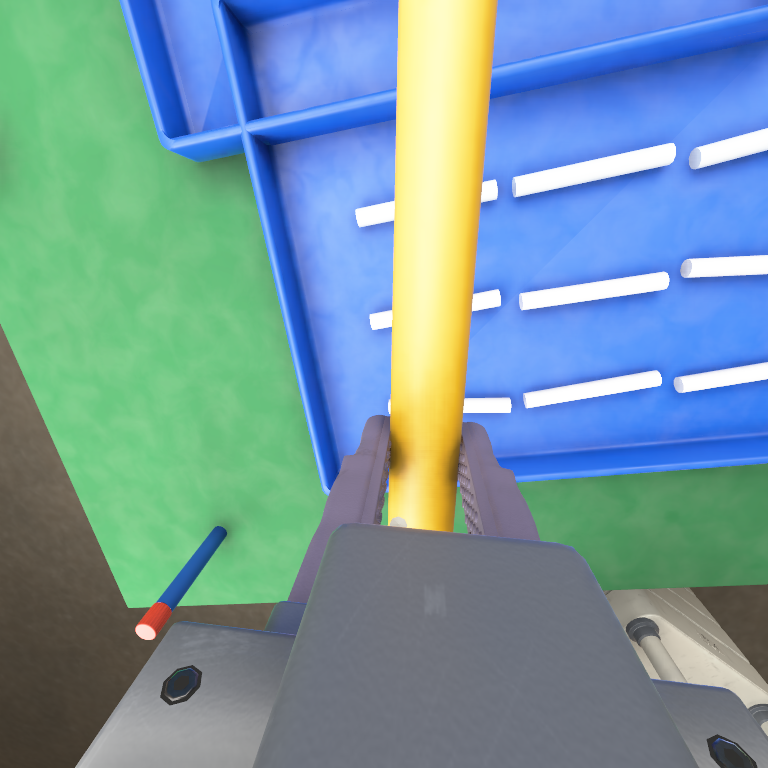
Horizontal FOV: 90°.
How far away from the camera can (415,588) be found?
0.039m

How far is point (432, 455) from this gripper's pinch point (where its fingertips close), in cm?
2.8

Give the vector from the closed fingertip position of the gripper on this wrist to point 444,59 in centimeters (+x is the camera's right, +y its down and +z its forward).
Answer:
(-0.1, -10.9, -6.4)

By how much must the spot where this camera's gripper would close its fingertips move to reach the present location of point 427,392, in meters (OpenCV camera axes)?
(-0.003, -0.020, -0.035)

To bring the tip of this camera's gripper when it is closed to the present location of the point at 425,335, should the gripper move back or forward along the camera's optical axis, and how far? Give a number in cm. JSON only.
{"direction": "back", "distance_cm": 4.1}

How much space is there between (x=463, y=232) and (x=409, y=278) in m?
0.021

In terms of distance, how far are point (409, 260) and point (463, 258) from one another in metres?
0.017

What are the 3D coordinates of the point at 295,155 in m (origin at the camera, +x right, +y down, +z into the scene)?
(-0.091, -0.235, 0.392)

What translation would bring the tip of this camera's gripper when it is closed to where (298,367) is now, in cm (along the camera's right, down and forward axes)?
(-11.0, -4.1, 25.0)

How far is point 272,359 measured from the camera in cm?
47.5

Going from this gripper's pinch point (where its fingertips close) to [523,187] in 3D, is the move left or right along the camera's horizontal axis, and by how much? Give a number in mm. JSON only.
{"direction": "right", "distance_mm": 116}

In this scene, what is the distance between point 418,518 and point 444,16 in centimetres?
15.4

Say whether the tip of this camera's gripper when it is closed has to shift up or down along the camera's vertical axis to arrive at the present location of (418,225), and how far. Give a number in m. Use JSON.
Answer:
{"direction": "up", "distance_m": 0.071}

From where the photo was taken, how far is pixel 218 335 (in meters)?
0.472

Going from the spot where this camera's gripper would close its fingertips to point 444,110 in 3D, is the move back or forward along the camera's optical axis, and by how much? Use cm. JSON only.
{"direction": "back", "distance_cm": 6.1}

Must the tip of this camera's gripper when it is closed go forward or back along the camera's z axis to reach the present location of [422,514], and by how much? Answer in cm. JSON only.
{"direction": "back", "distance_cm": 2.0}

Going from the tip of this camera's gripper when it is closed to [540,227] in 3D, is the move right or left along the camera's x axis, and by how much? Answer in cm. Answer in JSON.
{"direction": "right", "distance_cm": 14.2}

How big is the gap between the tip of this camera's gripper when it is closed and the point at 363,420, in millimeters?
315

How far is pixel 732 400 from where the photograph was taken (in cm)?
42.5

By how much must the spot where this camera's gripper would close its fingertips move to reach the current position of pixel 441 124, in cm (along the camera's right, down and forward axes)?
(-0.1, -9.5, -6.0)
